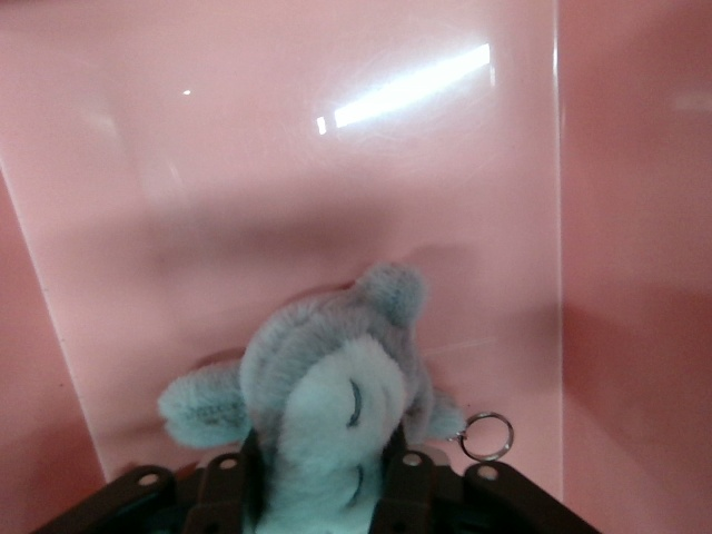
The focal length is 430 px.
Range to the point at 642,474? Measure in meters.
about 0.136 meters
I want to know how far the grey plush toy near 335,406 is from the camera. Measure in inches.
about 5.0 inches
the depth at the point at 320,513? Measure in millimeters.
about 123 millimeters
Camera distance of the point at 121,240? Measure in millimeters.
about 177 millimeters
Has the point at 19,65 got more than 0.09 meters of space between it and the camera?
yes
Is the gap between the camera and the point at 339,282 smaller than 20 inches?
yes
